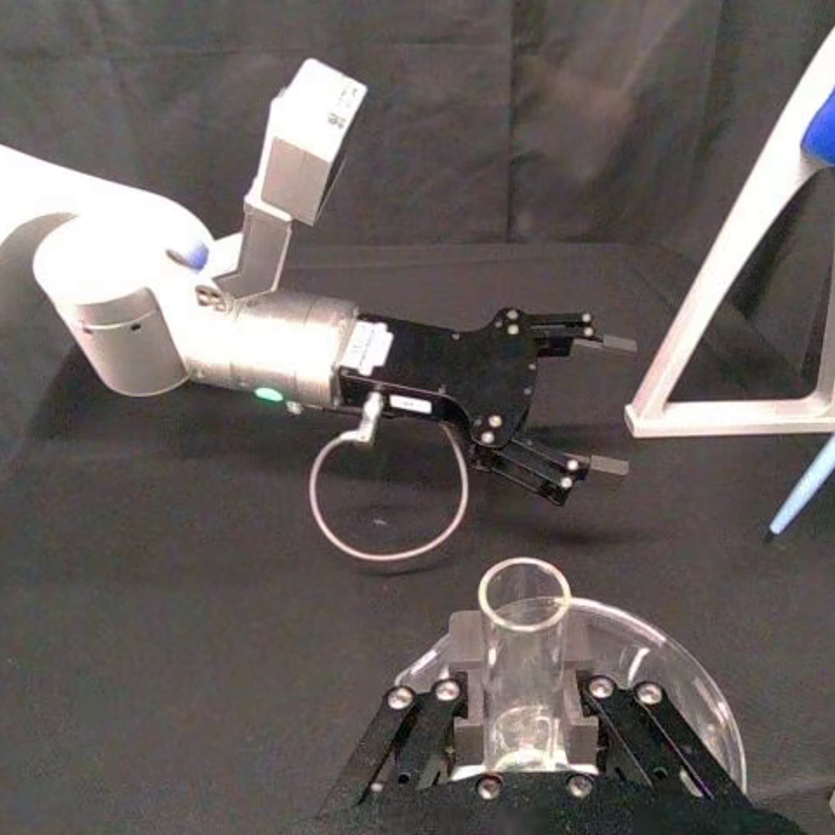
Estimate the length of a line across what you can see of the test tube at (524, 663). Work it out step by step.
Actual size ≈ 1.6 cm
Endpoints: (484, 665), (562, 662)
Size in pixels = √((562 - 484)² + (665 - 662)²) = 78 px
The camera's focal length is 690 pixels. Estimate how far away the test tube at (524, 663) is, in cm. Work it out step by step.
Distance from the camera = focal length × actual size / size in pixels = 690 × 1.6 / 78 = 14.2 cm
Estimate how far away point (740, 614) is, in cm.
38.1
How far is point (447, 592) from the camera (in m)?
0.376
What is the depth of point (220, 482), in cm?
43.7
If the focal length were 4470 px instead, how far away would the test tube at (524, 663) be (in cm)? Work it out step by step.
Distance from the camera = focal length × actual size / size in pixels = 4470 × 1.6 / 78 = 91.7 cm
